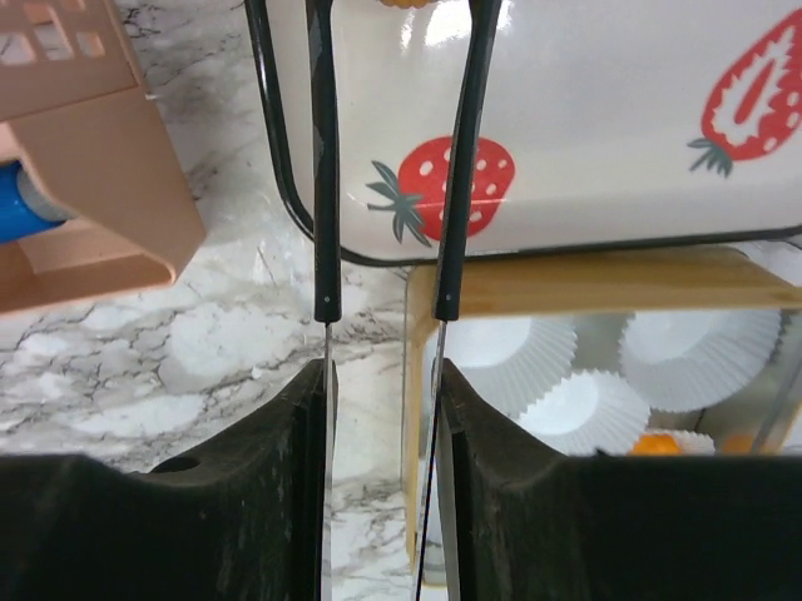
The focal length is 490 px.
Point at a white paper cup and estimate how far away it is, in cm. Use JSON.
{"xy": [686, 359], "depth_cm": 27.0}
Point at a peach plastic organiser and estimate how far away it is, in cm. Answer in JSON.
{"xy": [82, 125], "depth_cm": 14.5}
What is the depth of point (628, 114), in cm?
20.8
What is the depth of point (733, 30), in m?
0.195
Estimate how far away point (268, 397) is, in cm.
27.4
